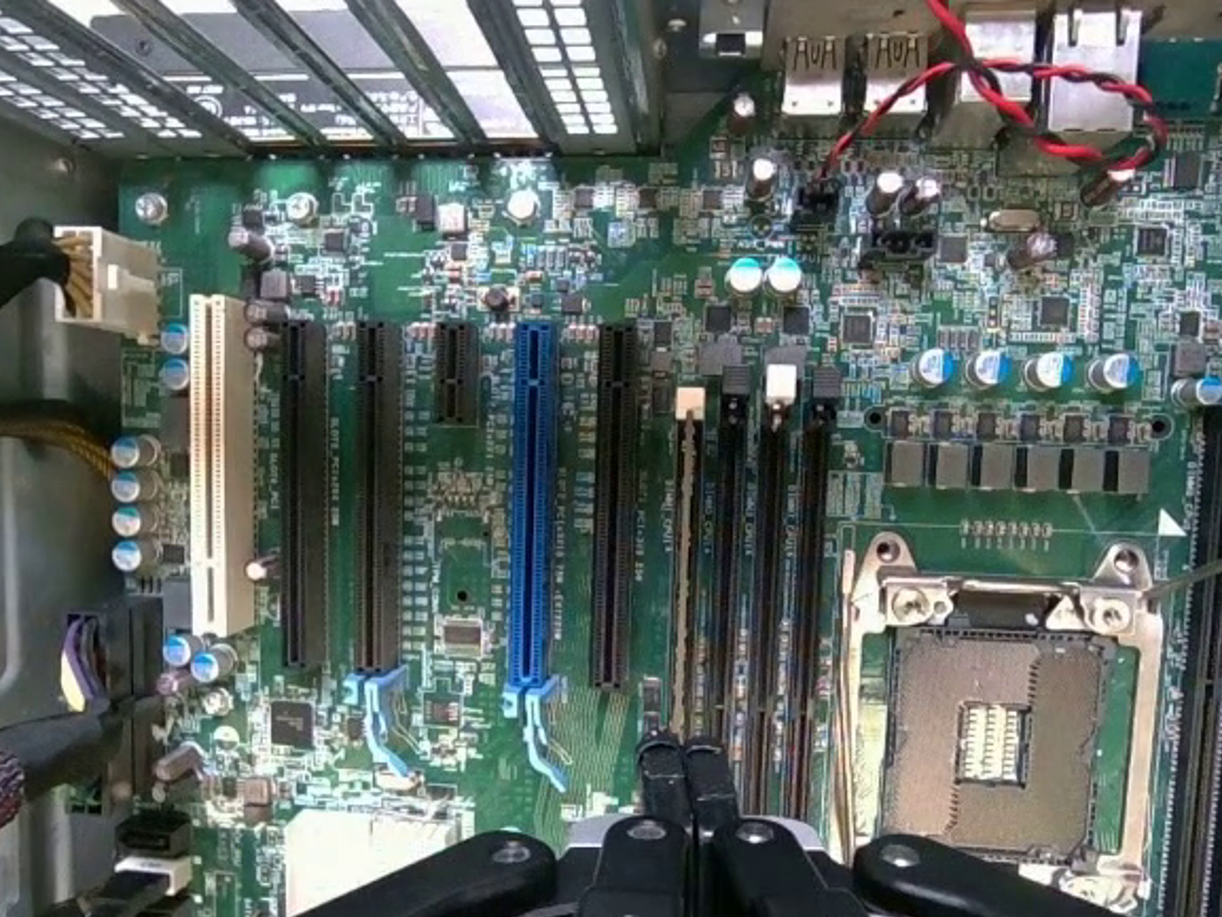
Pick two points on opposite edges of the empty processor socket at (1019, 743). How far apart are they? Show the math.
True size ~ 4.9 cm
Endpoints: (887, 732), (1092, 750)
Apparent size = sqrt((1092 - 887)**2 + (750 - 732)**2) = 206 px
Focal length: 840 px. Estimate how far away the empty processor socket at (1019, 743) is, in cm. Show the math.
Distance = focal length * true size / apparent size = 840 * 4.9 / 206 = 20.0 cm
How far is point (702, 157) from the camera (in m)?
0.20
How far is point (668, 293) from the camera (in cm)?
20.7
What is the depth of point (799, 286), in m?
0.20
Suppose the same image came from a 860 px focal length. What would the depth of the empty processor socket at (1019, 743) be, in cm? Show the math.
Distance = focal length * true size / apparent size = 860 * 4.9 / 206 = 20.5 cm
